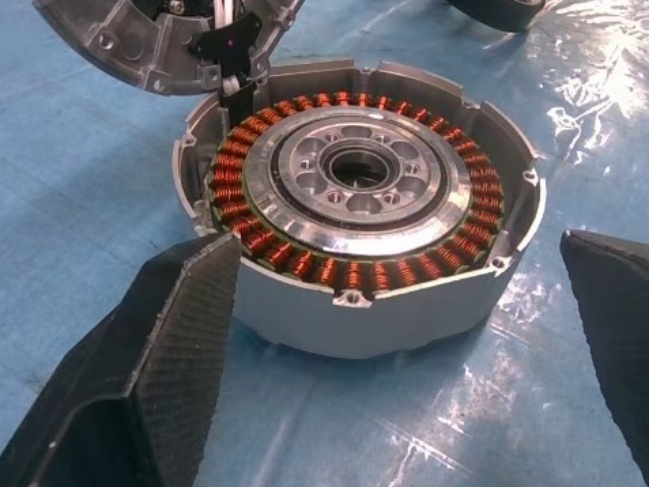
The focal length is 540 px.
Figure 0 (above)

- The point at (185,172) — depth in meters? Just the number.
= 0.133
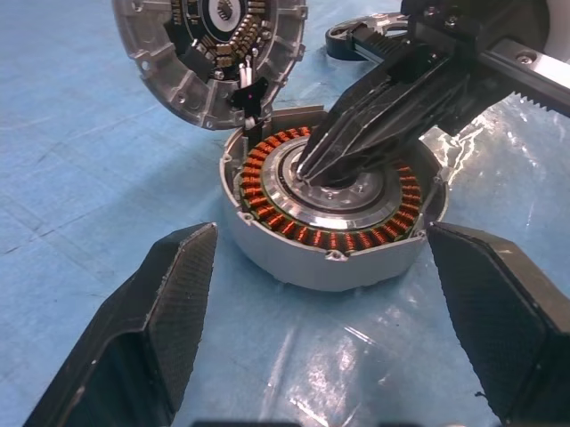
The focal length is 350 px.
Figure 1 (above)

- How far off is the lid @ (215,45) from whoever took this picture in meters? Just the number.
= 0.135
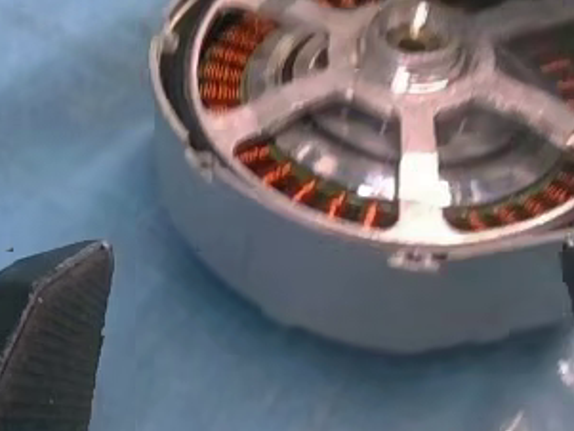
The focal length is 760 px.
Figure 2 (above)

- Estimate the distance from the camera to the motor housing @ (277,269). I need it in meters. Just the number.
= 0.114
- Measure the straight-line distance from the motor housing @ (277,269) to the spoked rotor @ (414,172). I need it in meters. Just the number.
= 0.026
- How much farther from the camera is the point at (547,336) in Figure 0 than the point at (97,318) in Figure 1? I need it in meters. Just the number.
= 0.077
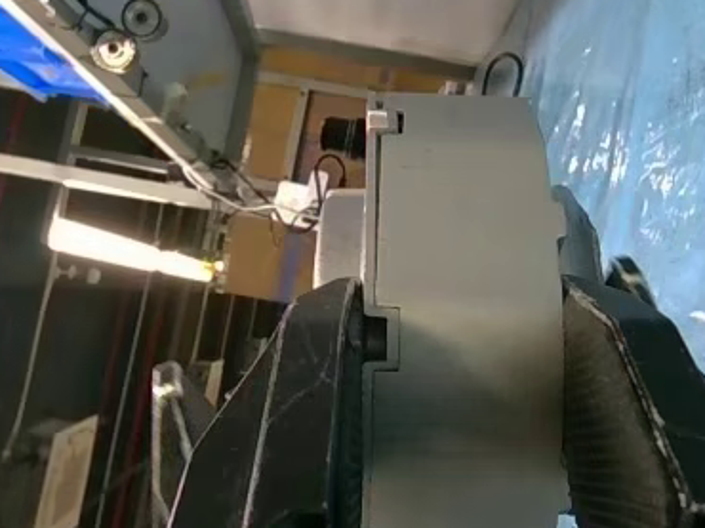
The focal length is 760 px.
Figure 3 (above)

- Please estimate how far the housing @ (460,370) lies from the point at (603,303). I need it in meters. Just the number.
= 0.018
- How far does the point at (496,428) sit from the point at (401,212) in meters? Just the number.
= 0.029
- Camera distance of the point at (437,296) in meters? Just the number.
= 0.089
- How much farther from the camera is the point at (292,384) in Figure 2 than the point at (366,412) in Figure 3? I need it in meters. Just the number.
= 0.035
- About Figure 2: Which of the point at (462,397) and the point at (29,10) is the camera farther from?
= point at (29,10)
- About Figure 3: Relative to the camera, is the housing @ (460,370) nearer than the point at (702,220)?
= yes
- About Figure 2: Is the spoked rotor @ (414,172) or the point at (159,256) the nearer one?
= spoked rotor @ (414,172)
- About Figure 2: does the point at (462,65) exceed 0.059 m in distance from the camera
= yes
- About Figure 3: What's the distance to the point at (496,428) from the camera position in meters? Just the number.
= 0.090
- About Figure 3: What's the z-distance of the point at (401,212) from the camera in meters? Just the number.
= 0.096
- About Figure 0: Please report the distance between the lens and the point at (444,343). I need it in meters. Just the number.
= 0.138
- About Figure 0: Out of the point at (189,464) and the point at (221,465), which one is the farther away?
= point at (221,465)
